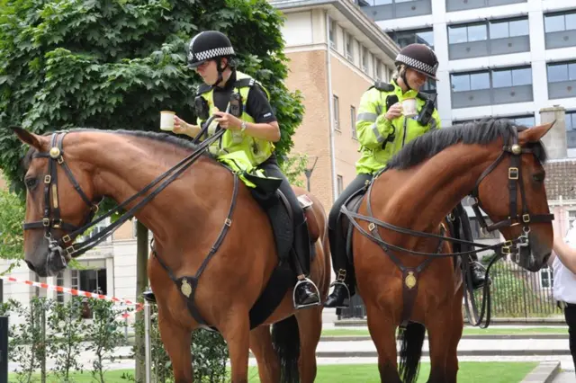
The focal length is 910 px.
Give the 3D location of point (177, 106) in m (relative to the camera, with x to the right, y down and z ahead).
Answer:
(-1.55, -1.19, 12.78)

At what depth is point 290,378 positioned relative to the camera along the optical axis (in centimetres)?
841

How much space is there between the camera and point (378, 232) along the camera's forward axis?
7.06 meters

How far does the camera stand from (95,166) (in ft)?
20.3

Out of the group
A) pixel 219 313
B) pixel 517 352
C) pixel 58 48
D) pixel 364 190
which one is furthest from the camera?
pixel 517 352

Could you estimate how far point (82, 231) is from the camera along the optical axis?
6.11m

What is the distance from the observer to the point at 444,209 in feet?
22.2

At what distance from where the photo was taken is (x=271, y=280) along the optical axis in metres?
6.82

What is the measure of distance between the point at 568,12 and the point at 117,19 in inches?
2207

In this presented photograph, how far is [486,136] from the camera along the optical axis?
21.2ft

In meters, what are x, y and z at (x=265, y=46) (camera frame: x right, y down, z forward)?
(-0.36, -2.26, 14.16)

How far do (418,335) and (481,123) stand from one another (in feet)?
7.86

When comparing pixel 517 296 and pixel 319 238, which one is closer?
pixel 319 238

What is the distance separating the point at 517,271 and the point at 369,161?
72.4 ft

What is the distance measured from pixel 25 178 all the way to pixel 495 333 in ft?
64.4

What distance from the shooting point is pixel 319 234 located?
7.58 m

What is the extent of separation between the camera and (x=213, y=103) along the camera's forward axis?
7.07 metres

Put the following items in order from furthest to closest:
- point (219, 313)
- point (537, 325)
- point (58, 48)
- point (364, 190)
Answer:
point (537, 325) → point (58, 48) → point (364, 190) → point (219, 313)

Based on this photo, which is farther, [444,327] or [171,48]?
[171,48]

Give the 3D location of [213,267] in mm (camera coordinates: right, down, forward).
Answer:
(-505, 517, 6191)

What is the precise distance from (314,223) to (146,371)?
377 cm

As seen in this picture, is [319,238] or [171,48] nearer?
[319,238]

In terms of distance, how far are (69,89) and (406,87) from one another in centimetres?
617
